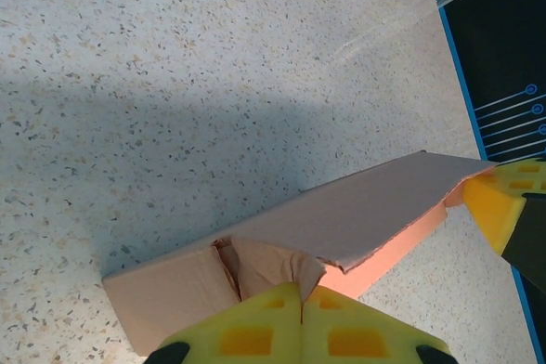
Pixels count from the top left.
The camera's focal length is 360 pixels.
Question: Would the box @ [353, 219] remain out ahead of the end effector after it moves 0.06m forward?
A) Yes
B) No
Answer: B

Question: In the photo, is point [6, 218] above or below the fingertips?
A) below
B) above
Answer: B

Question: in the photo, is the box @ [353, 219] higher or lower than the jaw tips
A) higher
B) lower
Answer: A

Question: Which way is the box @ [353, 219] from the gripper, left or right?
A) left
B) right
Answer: B

